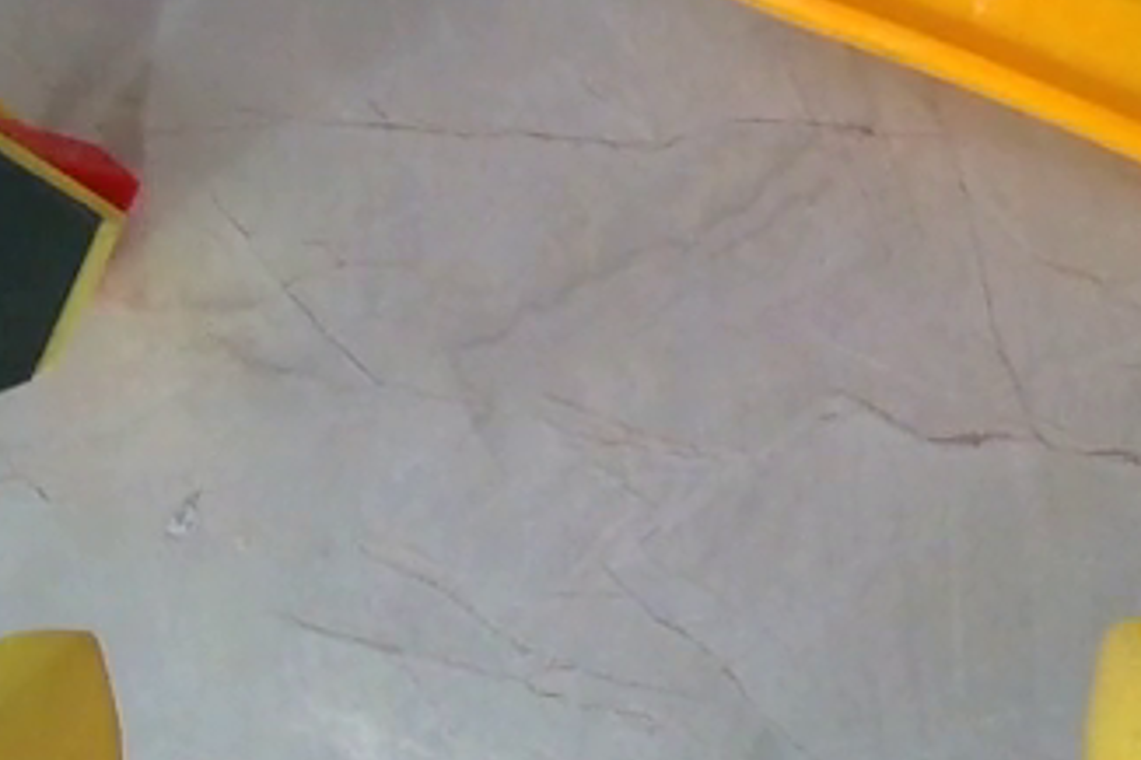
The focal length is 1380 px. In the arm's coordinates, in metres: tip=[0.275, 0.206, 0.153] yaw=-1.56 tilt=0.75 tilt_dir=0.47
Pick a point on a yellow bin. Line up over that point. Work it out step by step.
Yellow bin: at (1048, 19)
Spot straight below the gripper: (936, 558)
Error right in the image ≈ 0.027 m
Error up in the image ≈ 0.073 m
Image right, in the arm's axes = (cos(yaw), sin(yaw)) = (cos(-1.56), sin(-1.56)) = (0.011, -1.000)
Image up, in the arm's axes = (-sin(yaw), cos(yaw)) = (1.000, 0.011)
Move = error right × image right + error up × image up = 0.027 × (0.011, -1.000) + 0.073 × (1.000, 0.011) = (0.073, -0.026) m
Target = tip + move = (0.275, 0.206) + (0.073, -0.026) = (0.348, 0.180) m
Distance to move = √(0.073² + (-0.026)²) = 0.077 m
Lined up to begin with (within 0.02 m)? 0.077 ≥ 0.02, so no
